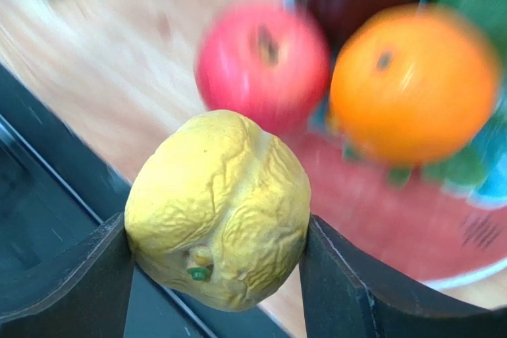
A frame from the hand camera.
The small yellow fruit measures 5.7 centimeters across.
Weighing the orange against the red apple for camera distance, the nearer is the orange.
